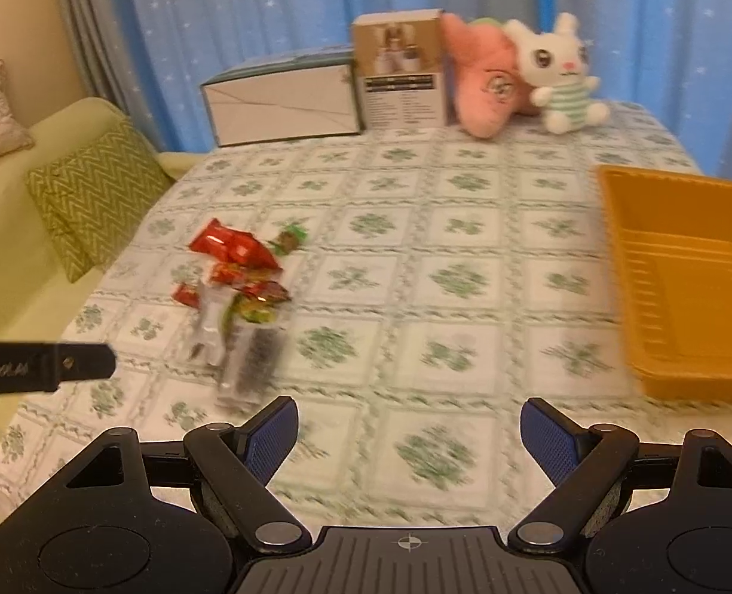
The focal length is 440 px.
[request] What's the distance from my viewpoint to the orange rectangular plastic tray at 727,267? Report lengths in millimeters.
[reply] 354 mm
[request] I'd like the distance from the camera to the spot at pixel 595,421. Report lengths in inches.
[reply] 10.9 in
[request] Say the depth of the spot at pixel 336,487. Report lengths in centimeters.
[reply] 28.0 cm
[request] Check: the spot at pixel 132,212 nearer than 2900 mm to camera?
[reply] yes
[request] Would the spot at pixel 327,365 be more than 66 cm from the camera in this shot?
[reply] no
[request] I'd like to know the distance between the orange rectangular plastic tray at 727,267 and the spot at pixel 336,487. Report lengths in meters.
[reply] 0.431 m
